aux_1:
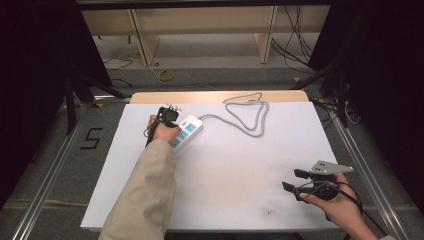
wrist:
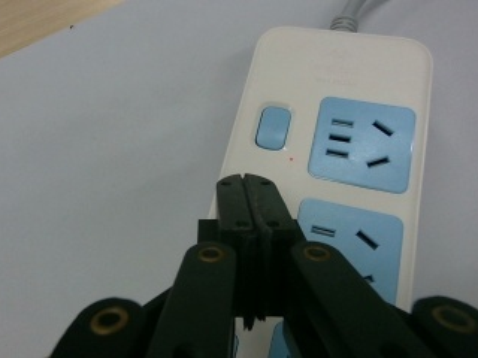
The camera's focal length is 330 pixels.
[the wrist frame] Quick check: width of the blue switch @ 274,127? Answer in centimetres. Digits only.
1.2
